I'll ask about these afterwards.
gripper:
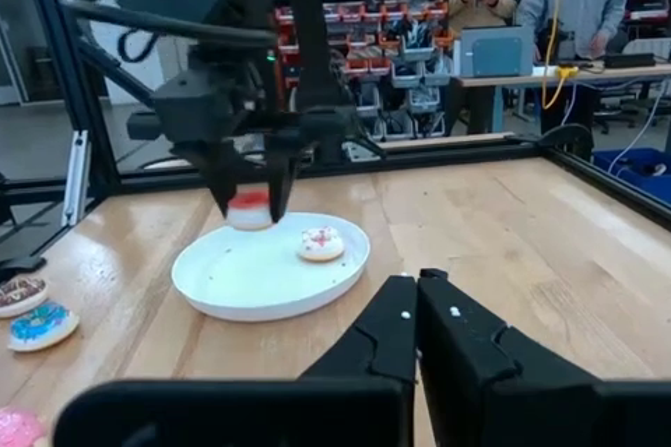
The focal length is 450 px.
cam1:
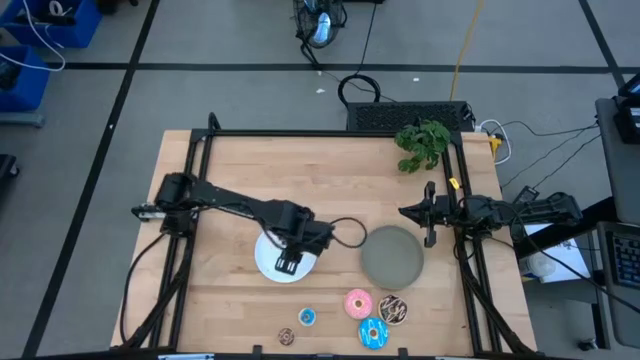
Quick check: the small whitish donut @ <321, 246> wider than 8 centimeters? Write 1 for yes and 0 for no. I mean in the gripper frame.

0

